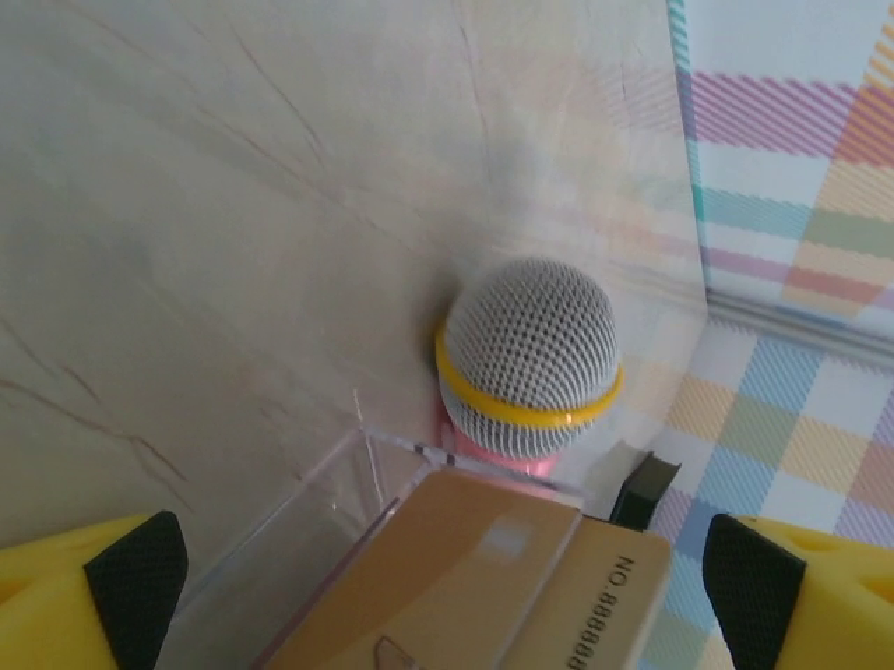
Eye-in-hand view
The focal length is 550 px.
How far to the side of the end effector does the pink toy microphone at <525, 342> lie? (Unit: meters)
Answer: My estimate is 0.02 m to the right.
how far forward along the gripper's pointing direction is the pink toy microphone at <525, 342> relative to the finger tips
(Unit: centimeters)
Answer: Approx. 5 cm.
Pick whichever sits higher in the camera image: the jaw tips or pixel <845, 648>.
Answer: In the camera image, the jaw tips appear higher than pixel <845, 648>.
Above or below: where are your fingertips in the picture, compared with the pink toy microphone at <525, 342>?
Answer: In the picture, the fingertips are below the pink toy microphone at <525, 342>.
